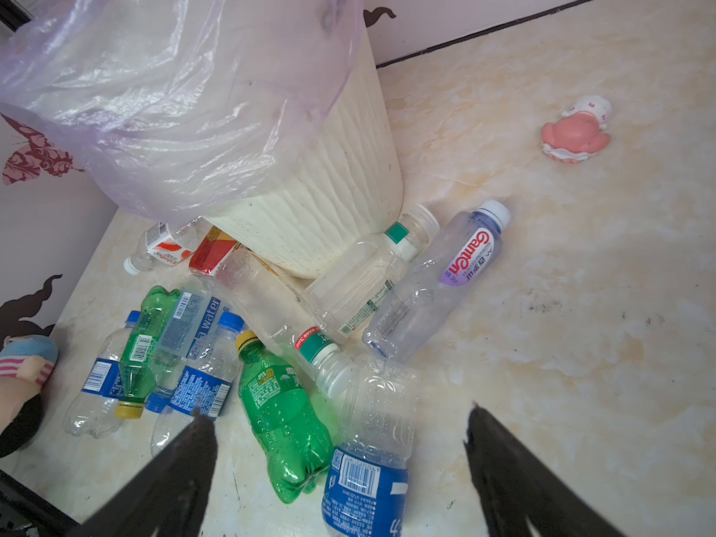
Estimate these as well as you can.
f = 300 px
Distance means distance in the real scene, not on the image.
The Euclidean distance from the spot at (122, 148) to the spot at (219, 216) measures 0.098 m.
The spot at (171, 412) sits 0.324 m from the camera.
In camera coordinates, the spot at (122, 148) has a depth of 0.167 m.
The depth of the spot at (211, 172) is 0.193 m.
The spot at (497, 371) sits 0.285 m from the camera.
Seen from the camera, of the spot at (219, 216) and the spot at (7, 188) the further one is the spot at (7, 188).
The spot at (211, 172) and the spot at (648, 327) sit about 0.357 m from each other.
